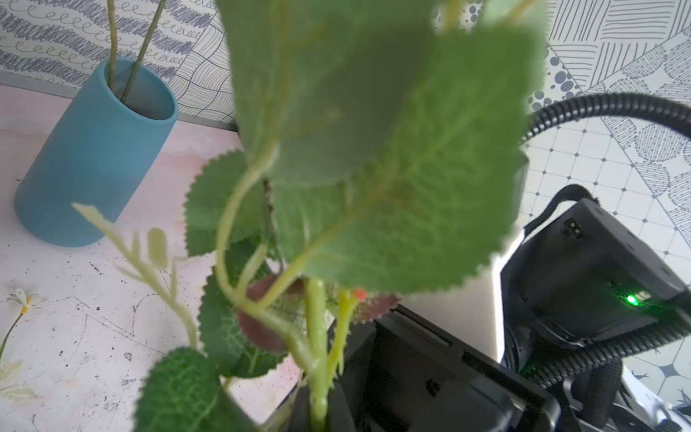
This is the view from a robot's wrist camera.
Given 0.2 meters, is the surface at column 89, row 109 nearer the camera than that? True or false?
False.
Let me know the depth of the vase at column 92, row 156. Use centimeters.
It's about 27.1 centimeters away.
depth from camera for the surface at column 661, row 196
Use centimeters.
About 58.1 centimeters from the camera.
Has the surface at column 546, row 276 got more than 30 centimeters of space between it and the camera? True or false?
False.
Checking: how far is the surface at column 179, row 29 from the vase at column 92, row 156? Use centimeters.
The distance is about 31.4 centimeters.
